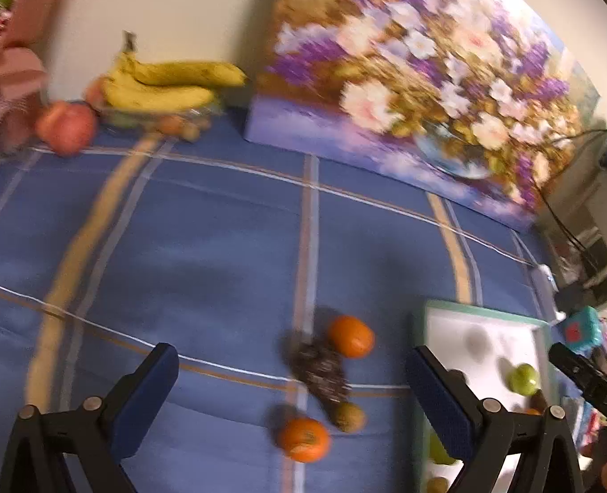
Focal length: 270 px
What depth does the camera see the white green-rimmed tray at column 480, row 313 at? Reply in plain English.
The white green-rimmed tray at column 480, row 313 sits about 0.270 metres away.

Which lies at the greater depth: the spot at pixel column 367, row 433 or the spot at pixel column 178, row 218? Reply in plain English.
The spot at pixel column 178, row 218 is deeper.

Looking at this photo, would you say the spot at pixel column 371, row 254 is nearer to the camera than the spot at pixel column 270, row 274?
Nope.

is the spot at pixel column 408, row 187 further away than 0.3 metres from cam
Yep.

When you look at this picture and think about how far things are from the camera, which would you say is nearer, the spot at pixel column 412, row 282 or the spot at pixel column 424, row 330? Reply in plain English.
Closer: the spot at pixel column 424, row 330

